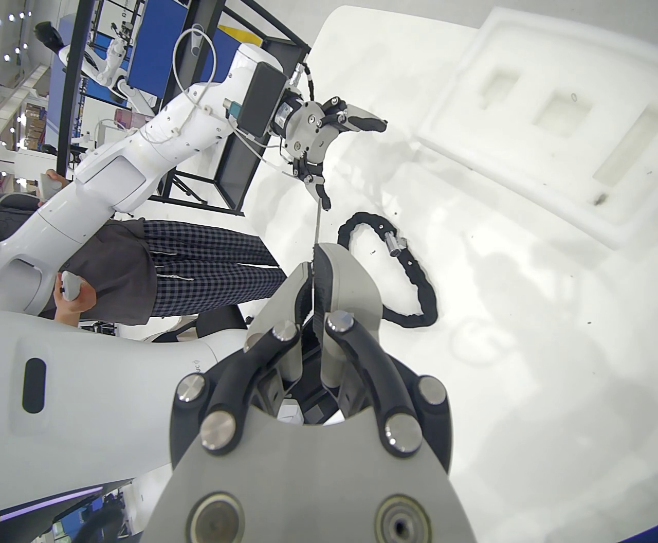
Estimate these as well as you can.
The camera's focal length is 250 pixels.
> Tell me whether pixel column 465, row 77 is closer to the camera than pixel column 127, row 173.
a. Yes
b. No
a
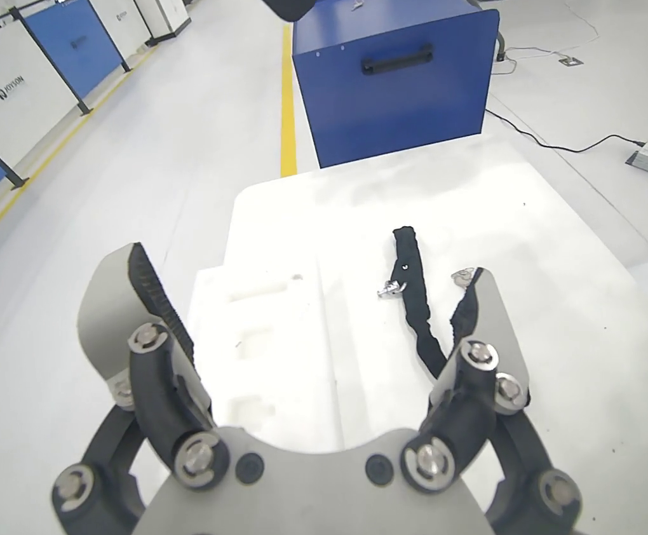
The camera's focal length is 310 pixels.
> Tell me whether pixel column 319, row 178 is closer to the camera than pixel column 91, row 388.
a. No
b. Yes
b
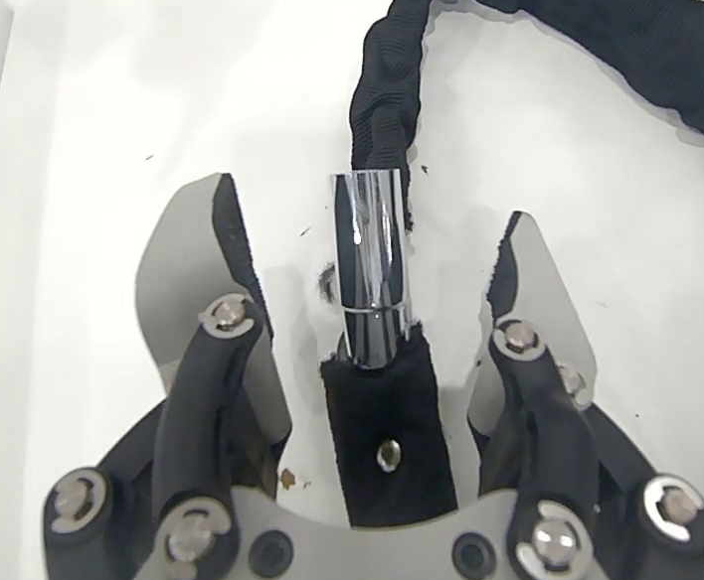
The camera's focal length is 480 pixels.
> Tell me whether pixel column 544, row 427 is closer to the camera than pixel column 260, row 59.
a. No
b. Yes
b
